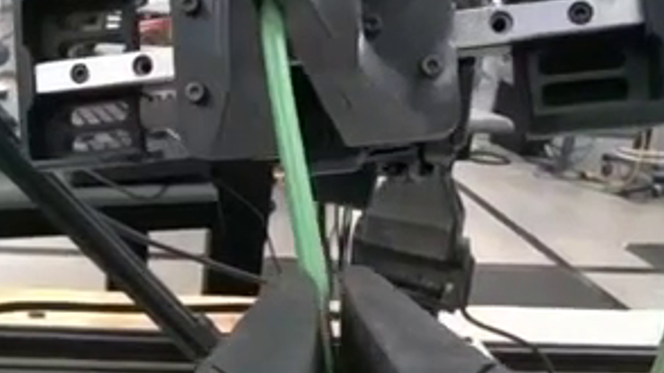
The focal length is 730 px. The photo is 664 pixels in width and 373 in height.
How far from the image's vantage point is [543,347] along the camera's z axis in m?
0.677

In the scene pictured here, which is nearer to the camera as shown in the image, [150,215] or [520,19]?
[520,19]

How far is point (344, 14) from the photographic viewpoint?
5.66 inches

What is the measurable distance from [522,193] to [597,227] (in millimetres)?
533

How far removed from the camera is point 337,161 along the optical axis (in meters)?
0.192

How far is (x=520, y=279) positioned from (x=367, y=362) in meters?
3.134

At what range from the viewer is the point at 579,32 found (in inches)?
8.12

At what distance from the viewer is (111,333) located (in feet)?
1.915

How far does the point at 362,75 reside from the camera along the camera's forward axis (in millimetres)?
153

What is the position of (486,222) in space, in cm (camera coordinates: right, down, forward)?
(75.9, 17.8, 373.9)

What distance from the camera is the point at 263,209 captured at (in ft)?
2.860

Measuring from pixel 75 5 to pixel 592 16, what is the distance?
147 mm

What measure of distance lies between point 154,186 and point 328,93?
2.222ft

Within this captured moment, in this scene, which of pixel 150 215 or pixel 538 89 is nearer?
pixel 538 89

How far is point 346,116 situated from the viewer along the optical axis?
0.162m

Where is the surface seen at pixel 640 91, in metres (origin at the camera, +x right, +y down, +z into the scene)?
(0.084, -0.026, 0.210)

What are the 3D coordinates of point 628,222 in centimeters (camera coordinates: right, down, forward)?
(154.5, 18.8, 400.1)

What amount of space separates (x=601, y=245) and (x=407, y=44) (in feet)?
11.998

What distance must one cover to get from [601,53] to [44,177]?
1.233ft

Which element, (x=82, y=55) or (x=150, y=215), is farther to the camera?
(x=150, y=215)

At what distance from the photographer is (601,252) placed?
11.577ft
